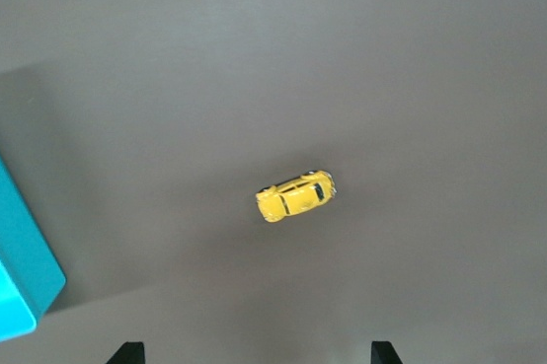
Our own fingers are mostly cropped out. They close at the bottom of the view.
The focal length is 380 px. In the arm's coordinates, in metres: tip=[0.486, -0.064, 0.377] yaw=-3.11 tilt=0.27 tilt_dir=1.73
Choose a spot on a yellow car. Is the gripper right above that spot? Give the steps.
Yellow car: at (307, 191)
Going straight down, the gripper lands at: (265, 151)
Offset right in the picture ≈ 0.054 m
Offset up in the picture ≈ -0.049 m
Picture right, in the arm's axes = (cos(yaw), sin(yaw)) = (cos(-3.11), sin(-3.11)) = (-1.000, -0.032)
Picture up, in the arm's axes = (-sin(yaw), cos(yaw)) = (0.032, -1.000)
Move = offset right × picture right + offset up × picture up = 0.054 × (-1.000, -0.032) + (-0.049) × (0.032, -1.000) = (-0.056, 0.047) m
Target = tip + move = (0.486, -0.064) + (-0.056, 0.047) = (0.430, -0.017) m
Length of the move = √((-0.056)² + 0.047²) = 0.073 m
Lined up (within 0.02 m)? 0.073 ≥ 0.02, so no
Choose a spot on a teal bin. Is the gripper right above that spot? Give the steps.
Teal bin: at (14, 275)
Going straight down, the gripper lands at: (265, 151)
Offset right in the picture ≈ -0.310 m
Offset up in the picture ≈ -0.122 m
Picture right, in the arm's axes = (cos(yaw), sin(yaw)) = (cos(-3.11), sin(-3.11)) = (-1.000, -0.032)
Picture up, in the arm's axes = (-sin(yaw), cos(yaw)) = (0.032, -1.000)
Move = offset right × picture right + offset up × picture up = -0.310 × (-1.000, -0.032) + (-0.122) × (0.032, -1.000) = (0.306, 0.132) m
Target = tip + move = (0.486, -0.064) + (0.306, 0.132) = (0.792, 0.068) m
Length of the move = √(0.306² + 0.132²) = 0.333 m
Lined up (within 0.02 m)? 0.333 ≥ 0.02, so no
